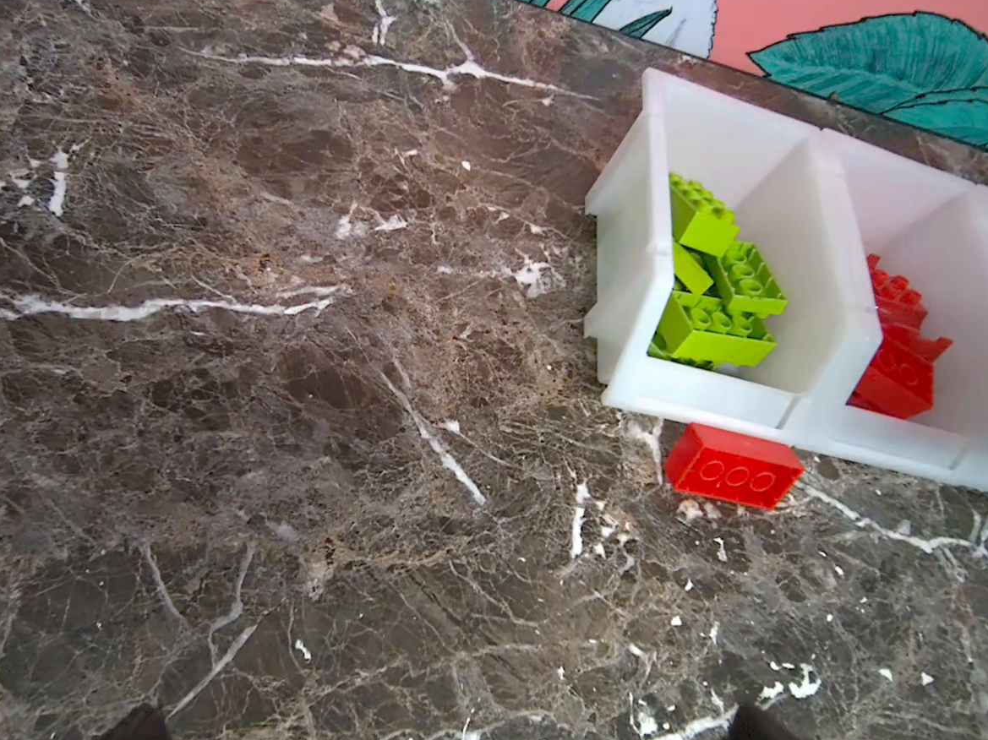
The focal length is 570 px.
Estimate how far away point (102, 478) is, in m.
0.256
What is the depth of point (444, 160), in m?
0.372
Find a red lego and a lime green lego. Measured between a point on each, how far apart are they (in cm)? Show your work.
Red lego: at (723, 466), depth: about 30.8 cm
Lime green lego: at (701, 220), depth: about 33.6 cm
Difference in the image plane: about 13.3 cm
Depth difference = 33.6 - 30.8 = 2.8 cm
Distance = sqrt(difference in the image plane^2 + depth difference^2) = sqrt(13.3^2 + 2.8^2) = 13.6 cm
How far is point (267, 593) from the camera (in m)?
0.255
